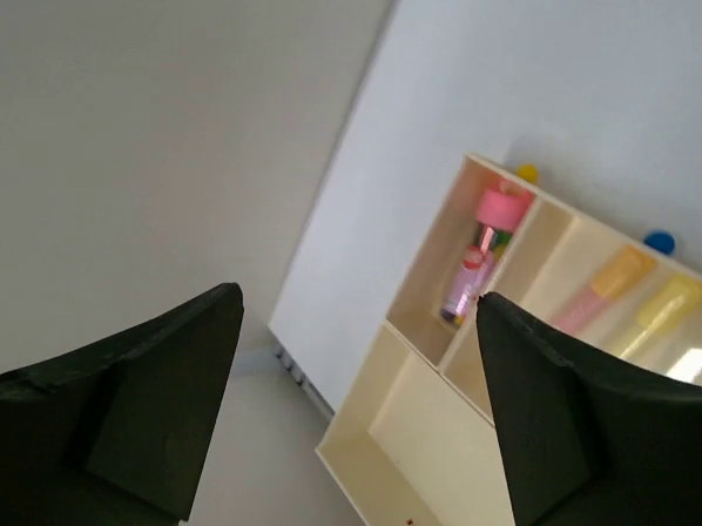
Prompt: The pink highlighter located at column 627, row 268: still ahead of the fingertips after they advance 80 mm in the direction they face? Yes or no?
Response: yes

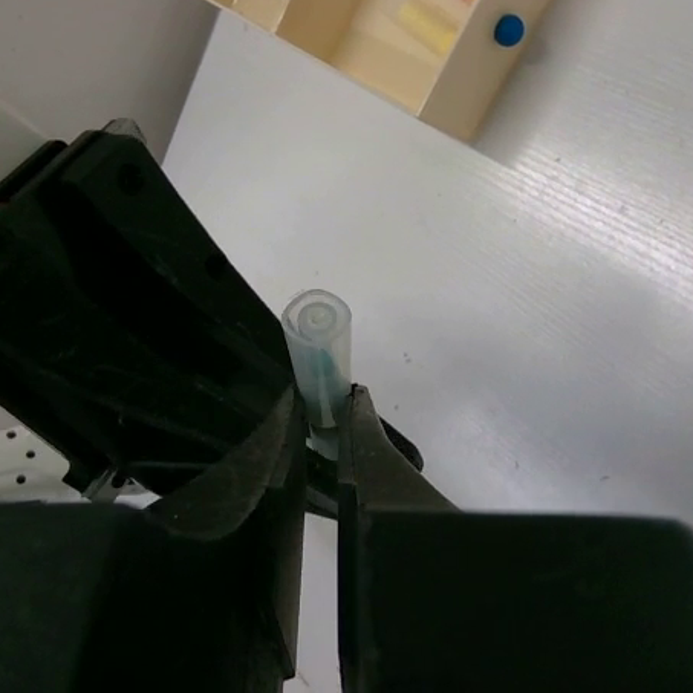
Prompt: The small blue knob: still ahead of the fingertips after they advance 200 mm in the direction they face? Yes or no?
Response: yes

